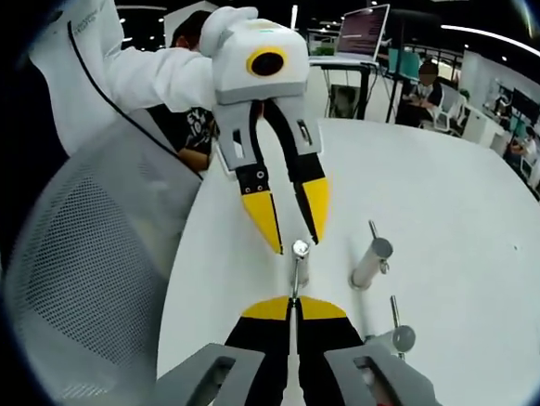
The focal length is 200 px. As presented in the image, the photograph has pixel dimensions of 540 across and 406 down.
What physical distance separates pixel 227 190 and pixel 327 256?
0.176 metres

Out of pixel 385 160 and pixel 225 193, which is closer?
pixel 225 193

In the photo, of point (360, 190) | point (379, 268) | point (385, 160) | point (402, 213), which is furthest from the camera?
point (385, 160)

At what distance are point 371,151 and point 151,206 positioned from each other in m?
0.406

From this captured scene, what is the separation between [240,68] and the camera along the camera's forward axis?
11.3cm

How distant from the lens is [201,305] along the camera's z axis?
0.560ft

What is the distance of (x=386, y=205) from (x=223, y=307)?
0.247 m

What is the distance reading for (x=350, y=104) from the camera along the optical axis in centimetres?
208.9

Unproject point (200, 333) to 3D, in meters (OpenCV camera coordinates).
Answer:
(-0.068, 0.122, 0.148)

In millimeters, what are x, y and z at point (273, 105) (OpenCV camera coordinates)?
(2, -85, 158)

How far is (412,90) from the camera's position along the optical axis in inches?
57.12

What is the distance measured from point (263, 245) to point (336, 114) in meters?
2.439

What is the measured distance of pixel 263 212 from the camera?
13.9 cm

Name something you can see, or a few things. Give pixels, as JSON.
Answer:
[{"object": "cotter pin", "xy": [296, 281]}]

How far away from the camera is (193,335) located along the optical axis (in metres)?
0.147

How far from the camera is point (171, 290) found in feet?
0.600

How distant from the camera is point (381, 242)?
0.134m

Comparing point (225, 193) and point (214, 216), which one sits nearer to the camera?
point (214, 216)
